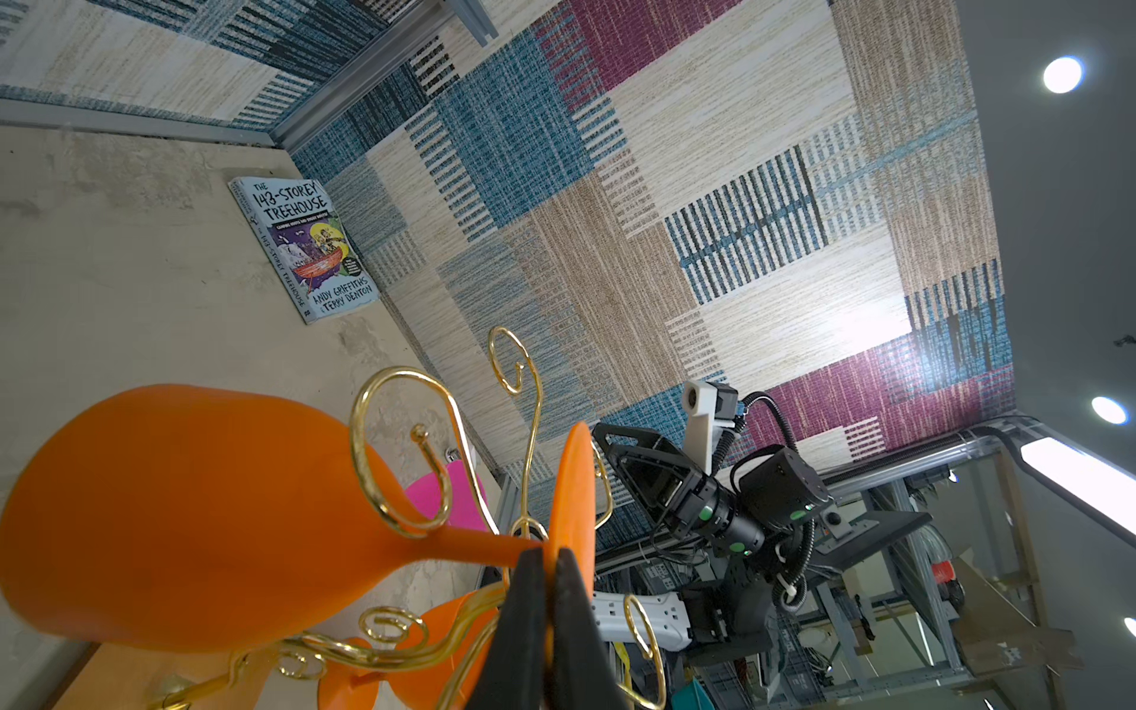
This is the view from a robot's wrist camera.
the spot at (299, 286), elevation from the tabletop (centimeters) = 2.0
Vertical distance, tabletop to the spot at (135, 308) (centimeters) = 0.0
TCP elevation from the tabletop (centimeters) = 37.5
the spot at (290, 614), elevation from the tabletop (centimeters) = 29.1
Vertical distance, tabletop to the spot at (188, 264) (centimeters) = 0.0
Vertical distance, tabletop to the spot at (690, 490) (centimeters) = 38.7
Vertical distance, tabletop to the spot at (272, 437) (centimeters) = 29.5
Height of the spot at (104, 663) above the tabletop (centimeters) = 2.1
